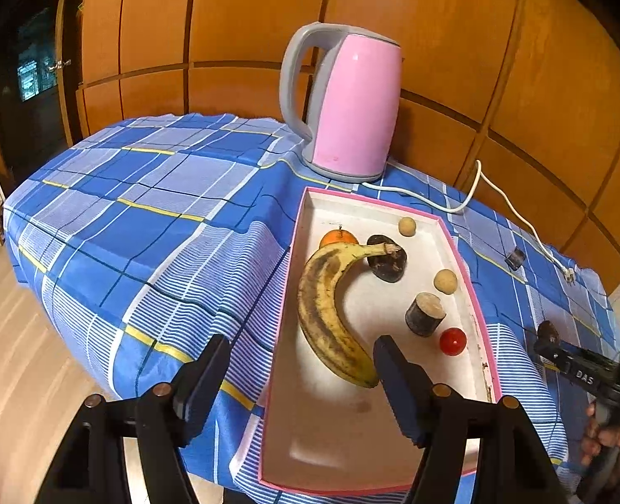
<question>Tell me the distance from the viewpoint to the surface at x=268, y=218. No need to be exact. Say it as you would aloud.</question>
<answer>Twenty-seven centimetres.</answer>
<question>depth from camera for the surface at x=435, y=360
No need to be exact. Say it as you would aloud.</question>
<answer>Twenty centimetres.</answer>
<question>Which one is more distant from the lens: the surface at x=145, y=310 or the surface at x=433, y=235?</question>
<answer>The surface at x=433, y=235.</answer>
<question>Measure the straight-line distance from the surface at x=435, y=360 to the surface at x=268, y=218. No need to be exact. Say it as you would aloud.</question>
<answer>Twenty-two centimetres.</answer>
<question>Depth of the surface at x=505, y=298 from the viewer? No need to be exact. Say it as you would aloud.</question>
<answer>Twenty-eight centimetres.</answer>
<question>How far away does the surface at x=490, y=286 sit from the point where this was shot? No need to be exact. Say it as you would aloud.</question>
<answer>Twenty-nine centimetres.</answer>
<question>what's the real distance the surface at x=373, y=100 to the surface at x=490, y=286
No need to be exact. Say it as you would aloud.</question>
<answer>Thirty centimetres.</answer>
<question>Range to the surface at x=373, y=100? No need to be exact. Say it as you would aloud.</question>
<answer>Thirty-one centimetres.</answer>
